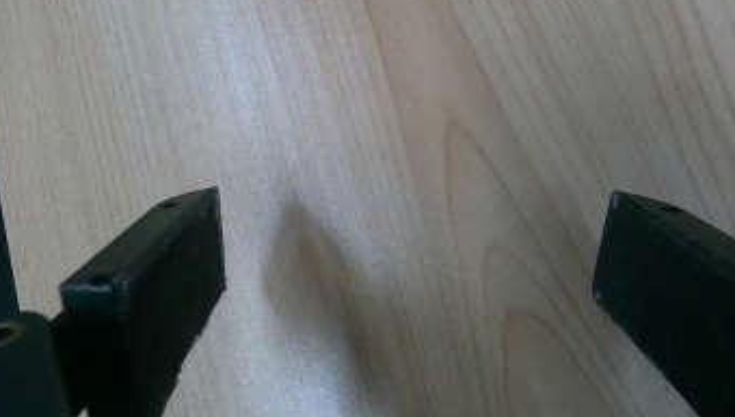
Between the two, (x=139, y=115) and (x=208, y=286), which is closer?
(x=208, y=286)

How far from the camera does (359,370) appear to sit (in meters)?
0.118

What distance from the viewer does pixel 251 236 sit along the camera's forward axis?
0.410 feet

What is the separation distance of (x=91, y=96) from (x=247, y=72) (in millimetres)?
48

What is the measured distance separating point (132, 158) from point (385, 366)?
90mm

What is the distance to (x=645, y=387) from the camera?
109mm

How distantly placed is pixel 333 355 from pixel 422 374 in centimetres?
2.2

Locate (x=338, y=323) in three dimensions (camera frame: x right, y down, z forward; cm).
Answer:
(-0.7, 2.9, 12.0)

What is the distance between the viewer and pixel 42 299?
13.2 centimetres

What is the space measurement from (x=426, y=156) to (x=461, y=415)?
0.209 feet

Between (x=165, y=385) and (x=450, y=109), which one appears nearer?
(x=165, y=385)

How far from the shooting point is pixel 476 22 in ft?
0.396

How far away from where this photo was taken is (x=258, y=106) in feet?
0.417

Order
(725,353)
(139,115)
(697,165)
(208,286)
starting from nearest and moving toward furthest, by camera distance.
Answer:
(725,353)
(208,286)
(697,165)
(139,115)

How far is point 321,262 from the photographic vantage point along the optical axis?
12.2cm

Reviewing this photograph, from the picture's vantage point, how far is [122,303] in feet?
0.201

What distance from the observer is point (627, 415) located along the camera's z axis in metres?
0.109

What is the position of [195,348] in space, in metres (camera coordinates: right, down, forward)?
(-0.045, 0.037, 0.125)

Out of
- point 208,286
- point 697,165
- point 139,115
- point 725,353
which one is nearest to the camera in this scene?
point 725,353

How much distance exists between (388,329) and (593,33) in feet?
0.296

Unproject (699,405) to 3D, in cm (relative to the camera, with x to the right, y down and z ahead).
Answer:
(5.0, 3.0, 7.1)

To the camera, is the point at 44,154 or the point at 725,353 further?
the point at 44,154

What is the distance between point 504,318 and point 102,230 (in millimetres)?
111
